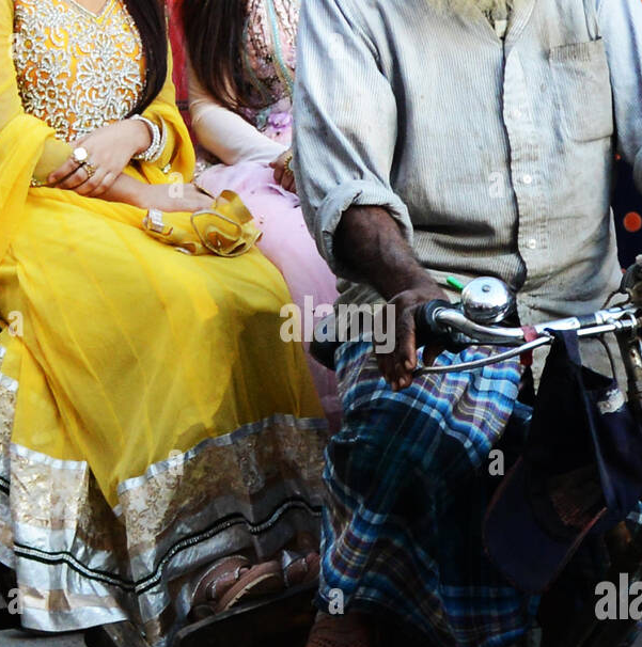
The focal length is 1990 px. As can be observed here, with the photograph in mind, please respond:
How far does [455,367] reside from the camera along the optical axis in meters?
2.76

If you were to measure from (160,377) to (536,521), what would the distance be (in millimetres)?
1060

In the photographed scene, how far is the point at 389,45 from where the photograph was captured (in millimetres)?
3350

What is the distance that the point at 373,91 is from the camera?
329 centimetres

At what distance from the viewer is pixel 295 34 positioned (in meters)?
4.35

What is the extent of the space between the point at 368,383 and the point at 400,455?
13 centimetres

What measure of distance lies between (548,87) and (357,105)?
328 millimetres

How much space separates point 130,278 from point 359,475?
81 centimetres

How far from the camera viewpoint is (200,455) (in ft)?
12.0

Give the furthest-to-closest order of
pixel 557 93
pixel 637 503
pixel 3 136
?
pixel 3 136
pixel 557 93
pixel 637 503

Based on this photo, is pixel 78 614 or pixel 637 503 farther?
pixel 78 614

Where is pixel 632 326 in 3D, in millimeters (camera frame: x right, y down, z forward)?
(436, 4, 2781)

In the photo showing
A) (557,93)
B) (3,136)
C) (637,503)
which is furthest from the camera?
(3,136)

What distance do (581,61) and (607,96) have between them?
7cm

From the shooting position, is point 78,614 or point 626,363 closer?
point 626,363

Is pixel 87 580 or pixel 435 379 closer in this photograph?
pixel 435 379

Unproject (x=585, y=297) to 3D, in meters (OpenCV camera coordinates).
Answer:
(0.44, -0.04, 3.34)

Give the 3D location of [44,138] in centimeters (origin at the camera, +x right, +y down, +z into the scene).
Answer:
(-55, -37, 396)

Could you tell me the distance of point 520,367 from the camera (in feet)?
10.1

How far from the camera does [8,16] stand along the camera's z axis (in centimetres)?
410

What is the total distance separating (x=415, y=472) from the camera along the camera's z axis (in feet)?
10.1

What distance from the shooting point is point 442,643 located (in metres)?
3.13

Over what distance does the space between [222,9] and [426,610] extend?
1.72m
